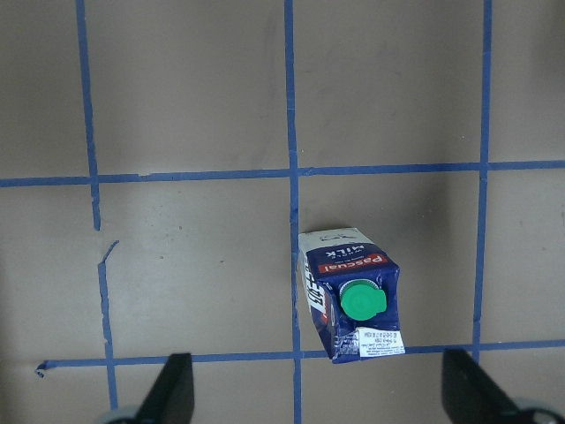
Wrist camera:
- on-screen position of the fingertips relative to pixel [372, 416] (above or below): above
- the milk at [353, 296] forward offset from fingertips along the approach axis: 16.6 centimetres
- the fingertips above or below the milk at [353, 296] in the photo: below
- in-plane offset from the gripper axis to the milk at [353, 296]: right: 4.3 centimetres, then down: 2.4 centimetres
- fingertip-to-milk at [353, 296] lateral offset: right: 4.3 centimetres
